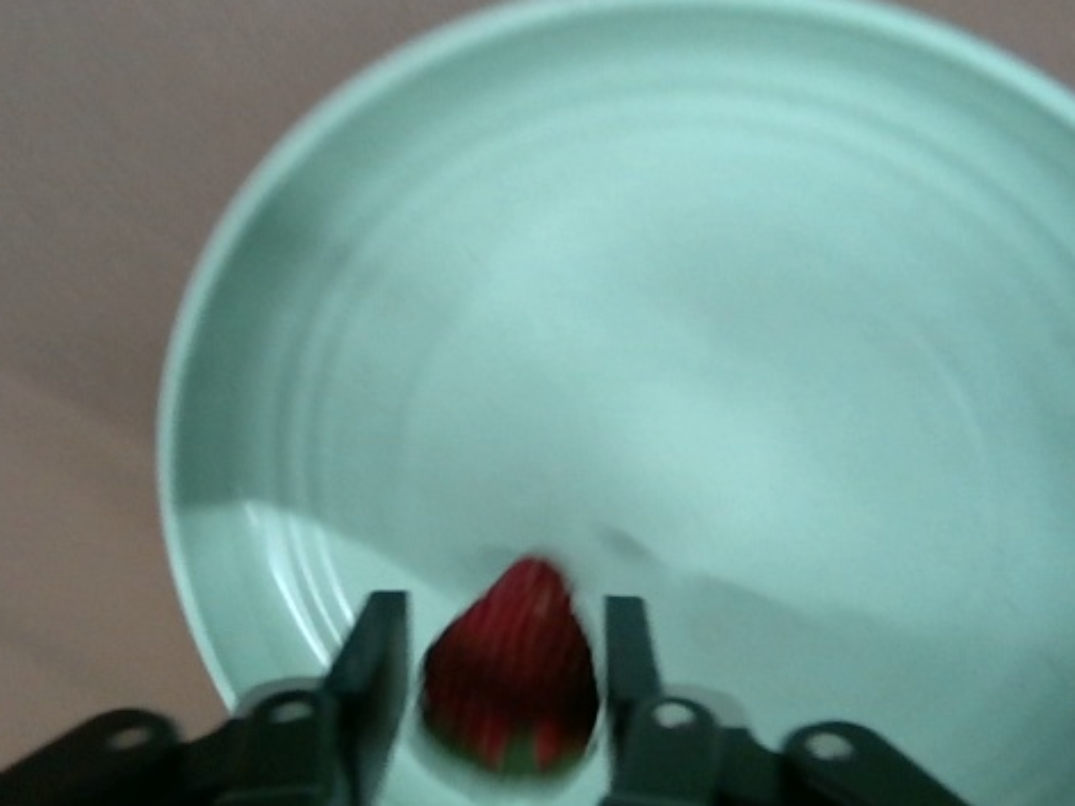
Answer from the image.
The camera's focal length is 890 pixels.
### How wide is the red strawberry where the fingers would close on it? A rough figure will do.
3cm

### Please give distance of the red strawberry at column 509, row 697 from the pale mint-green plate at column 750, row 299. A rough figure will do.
8cm

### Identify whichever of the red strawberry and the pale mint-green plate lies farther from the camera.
the pale mint-green plate

